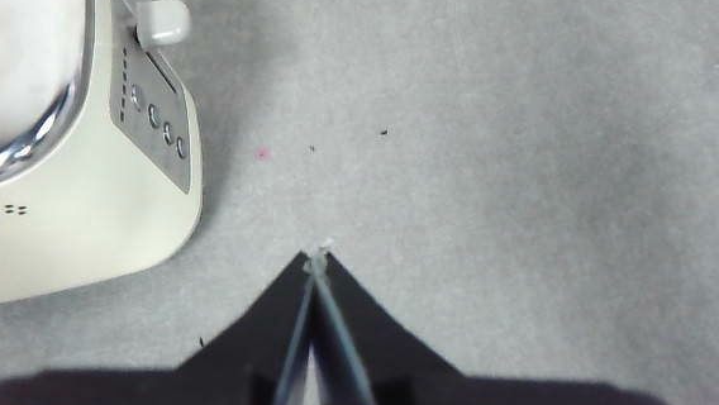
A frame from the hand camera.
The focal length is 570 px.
Which way should the white lever be pushed to move it toward the middle of the photo, left or right? -> right
A box must be placed so both the toaster and the white lever are to its right in the image. Which one should it sit just beside, the toaster or the white lever? -> the toaster
Which thirds line would the toaster have to cross the centre of the frame to reach: right or left? -> right
